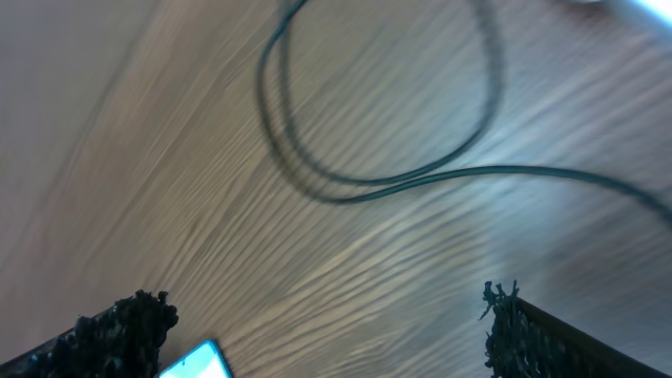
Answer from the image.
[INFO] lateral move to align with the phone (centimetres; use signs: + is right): -13.4
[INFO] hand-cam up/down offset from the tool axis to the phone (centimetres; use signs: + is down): +23.0
